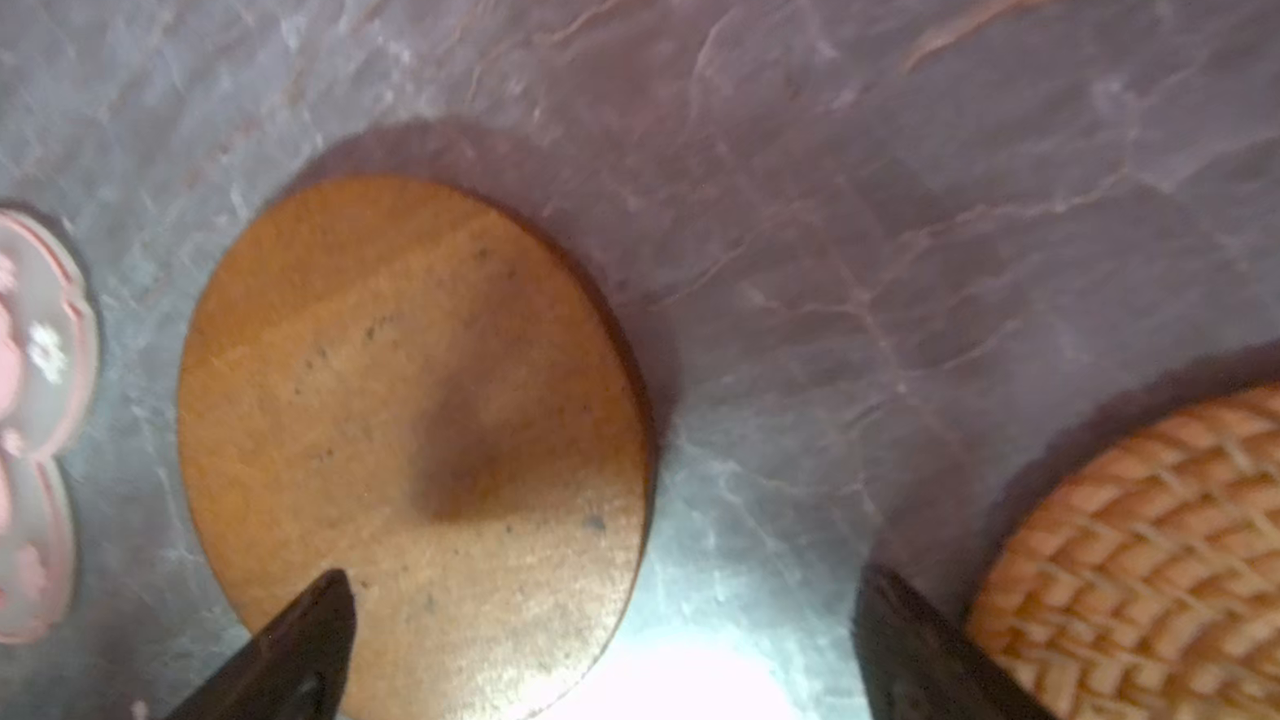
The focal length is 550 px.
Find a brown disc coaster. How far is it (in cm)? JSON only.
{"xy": [413, 437], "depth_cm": 10.8}
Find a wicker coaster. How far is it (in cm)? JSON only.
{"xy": [1184, 600], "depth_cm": 8.1}
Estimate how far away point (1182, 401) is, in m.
0.08
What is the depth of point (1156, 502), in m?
0.08
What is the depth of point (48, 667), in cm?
16.6
